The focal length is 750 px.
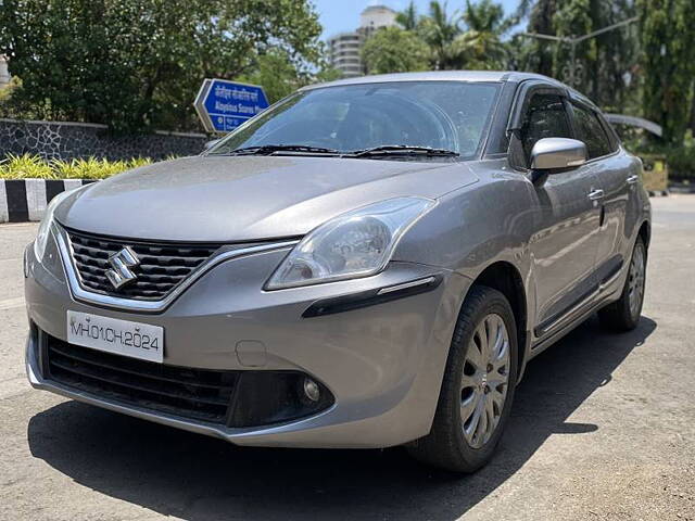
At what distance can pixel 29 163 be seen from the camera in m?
10.6

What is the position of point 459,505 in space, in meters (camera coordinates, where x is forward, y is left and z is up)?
(2.64, -0.40, -0.86)

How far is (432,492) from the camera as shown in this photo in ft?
9.00

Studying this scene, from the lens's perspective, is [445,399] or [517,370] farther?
[517,370]

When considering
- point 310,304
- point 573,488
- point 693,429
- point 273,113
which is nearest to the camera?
point 310,304

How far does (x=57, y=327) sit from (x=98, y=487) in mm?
595

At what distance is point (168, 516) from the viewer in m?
2.49

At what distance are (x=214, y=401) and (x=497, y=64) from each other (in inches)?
1689

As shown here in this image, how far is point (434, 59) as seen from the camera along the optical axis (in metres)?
42.4

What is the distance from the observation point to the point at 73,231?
277cm

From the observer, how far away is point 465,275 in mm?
2646

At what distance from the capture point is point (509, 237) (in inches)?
118

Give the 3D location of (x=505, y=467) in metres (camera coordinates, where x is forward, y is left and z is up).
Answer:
(3.00, -0.63, -0.83)

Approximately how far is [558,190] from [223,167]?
1.61m

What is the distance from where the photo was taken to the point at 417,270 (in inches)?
97.2

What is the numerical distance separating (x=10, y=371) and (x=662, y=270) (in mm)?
6656

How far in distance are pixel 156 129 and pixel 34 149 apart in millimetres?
3254

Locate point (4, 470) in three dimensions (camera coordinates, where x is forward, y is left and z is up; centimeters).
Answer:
(279, 128, -78)

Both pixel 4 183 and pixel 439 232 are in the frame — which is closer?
pixel 439 232

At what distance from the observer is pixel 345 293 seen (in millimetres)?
2344

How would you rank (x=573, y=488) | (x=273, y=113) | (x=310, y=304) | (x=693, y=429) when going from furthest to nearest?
(x=273, y=113) → (x=693, y=429) → (x=573, y=488) → (x=310, y=304)

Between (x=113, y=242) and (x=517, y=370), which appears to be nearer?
(x=113, y=242)

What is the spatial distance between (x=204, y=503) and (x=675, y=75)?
35380 mm
